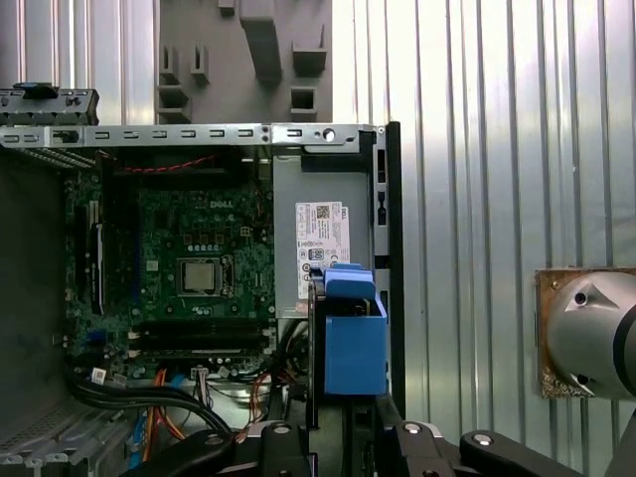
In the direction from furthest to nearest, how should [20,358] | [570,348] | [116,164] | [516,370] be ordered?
[516,370], [570,348], [20,358], [116,164]

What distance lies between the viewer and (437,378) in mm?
481

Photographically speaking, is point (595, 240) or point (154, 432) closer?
point (154, 432)

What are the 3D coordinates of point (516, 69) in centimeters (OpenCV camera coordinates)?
(24.9, -21.9, 48.9)

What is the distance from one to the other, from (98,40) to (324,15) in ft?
0.903

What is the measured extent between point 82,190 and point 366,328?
1.454ft

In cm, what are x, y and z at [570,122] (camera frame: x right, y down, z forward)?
(31.9, -15.3, 49.1)

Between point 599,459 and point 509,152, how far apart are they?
1.311 ft

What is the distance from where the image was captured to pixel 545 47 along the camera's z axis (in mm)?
491

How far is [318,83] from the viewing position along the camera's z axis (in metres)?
0.475

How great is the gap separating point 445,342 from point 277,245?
278 mm

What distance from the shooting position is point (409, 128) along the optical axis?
1.584 ft

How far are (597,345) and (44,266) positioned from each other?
1.931 ft

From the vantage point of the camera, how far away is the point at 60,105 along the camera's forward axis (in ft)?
1.104

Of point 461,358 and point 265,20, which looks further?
point 461,358

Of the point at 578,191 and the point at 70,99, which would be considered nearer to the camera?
the point at 70,99

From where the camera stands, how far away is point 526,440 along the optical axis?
48.4cm

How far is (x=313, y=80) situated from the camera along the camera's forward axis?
0.474m

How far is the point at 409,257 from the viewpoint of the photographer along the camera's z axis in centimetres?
48.0

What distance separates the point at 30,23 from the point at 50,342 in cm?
37.9

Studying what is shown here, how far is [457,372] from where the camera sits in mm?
482

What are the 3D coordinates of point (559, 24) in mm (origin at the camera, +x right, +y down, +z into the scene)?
(306, -278, 493)

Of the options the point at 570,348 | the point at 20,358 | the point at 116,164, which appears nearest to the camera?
the point at 116,164
